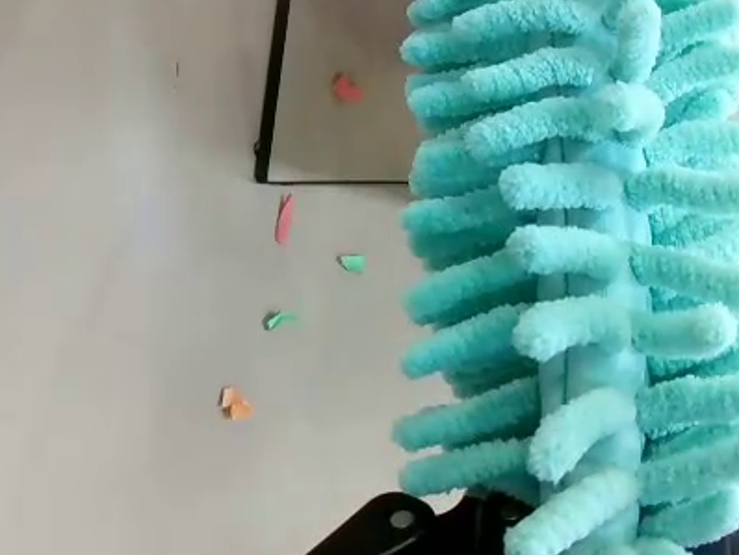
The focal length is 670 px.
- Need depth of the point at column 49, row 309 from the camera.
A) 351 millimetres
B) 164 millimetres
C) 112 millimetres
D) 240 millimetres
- A
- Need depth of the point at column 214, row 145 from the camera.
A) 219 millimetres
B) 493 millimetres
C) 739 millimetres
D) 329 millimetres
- B
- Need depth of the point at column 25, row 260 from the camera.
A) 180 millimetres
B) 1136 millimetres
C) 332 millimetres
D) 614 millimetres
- C
